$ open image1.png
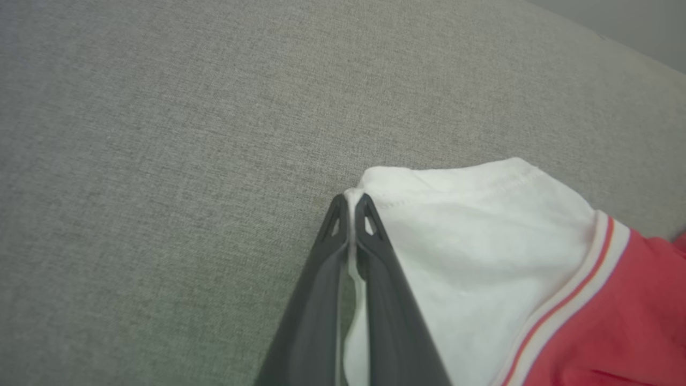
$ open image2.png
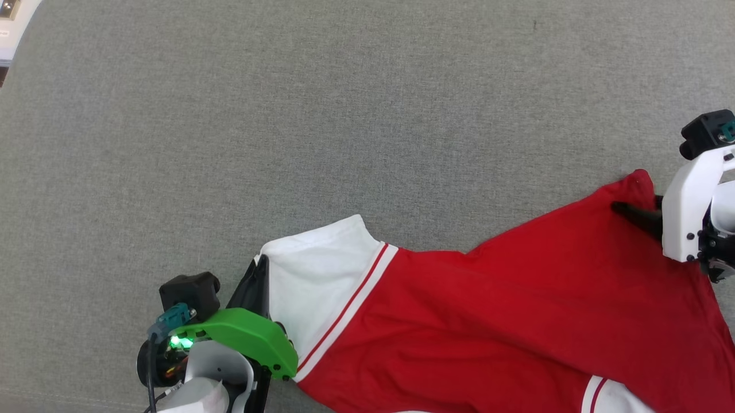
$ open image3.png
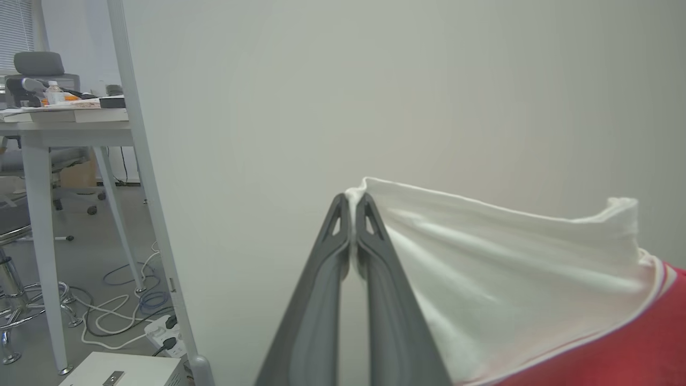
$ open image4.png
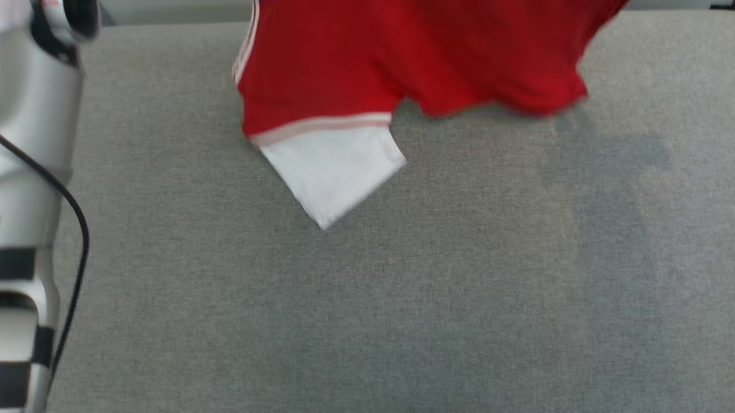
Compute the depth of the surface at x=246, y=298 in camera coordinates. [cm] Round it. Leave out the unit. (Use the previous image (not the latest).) 51
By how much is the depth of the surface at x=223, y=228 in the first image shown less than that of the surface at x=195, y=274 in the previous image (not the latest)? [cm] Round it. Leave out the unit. 39
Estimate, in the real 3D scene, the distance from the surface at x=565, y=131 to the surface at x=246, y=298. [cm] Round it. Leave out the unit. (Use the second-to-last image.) 62
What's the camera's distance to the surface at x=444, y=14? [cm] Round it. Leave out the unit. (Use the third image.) 36
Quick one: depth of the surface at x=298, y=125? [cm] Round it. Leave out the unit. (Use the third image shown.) 41
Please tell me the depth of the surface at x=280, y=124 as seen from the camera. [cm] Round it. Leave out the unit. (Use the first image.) 14
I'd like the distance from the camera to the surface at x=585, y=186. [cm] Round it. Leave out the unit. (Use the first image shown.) 16
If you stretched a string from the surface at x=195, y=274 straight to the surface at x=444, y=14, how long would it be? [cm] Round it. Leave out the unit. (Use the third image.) 62
